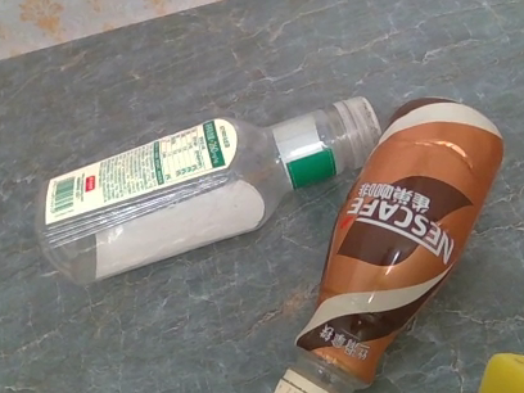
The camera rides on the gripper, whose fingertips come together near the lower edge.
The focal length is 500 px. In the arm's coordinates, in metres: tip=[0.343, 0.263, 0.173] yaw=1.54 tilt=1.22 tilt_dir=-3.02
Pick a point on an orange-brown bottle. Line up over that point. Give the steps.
Orange-brown bottle: at (398, 238)
Going straight down, the gripper lands: below the image
Error right in the image ≈ 0.036 m
Error up in the image ≈ 0.091 m
Image right, in the arm's axes = (cos(yaw), sin(yaw)) = (cos(1.54), sin(1.54)) = (0.031, 1.000)
Image up, in the arm's axes = (-sin(yaw), cos(yaw)) = (-1.000, 0.031)
Move = error right × image right + error up × image up = 0.036 × (0.031, 1.000) + 0.091 × (-1.000, 0.031) = (-0.090, 0.039) m
New position = tip + move = (0.343, 0.263) + (-0.090, 0.039) = (0.253, 0.302) m
Length of the move = √((-0.090)² + 0.039²) = 0.098 m
Lined up before moving (within 0.02 m)? 0.098 ≥ 0.02, so no
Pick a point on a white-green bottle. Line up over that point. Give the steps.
White-green bottle: at (154, 198)
Going straight down, the gripper lands: below the image
Error right in the image ≈ -0.081 m
Error up in the image ≈ 0.144 m
Image right, in the arm's axes = (cos(yaw), sin(yaw)) = (cos(1.54), sin(1.54)) = (0.031, 1.000)
Image up, in the arm's axes = (-sin(yaw), cos(yaw)) = (-1.000, 0.031)
Move = error right × image right + error up × image up = -0.081 × (0.031, 1.000) + 0.144 × (-1.000, 0.031) = (-0.147, -0.077) m
New position = tip + move = (0.343, 0.263) + (-0.147, -0.077) = (0.196, 0.186) m
Length of the move = √((-0.147)² + (-0.077)²) = 0.166 m
Lined up before moving (within 0.02 m)? 0.166 ≥ 0.02, so no
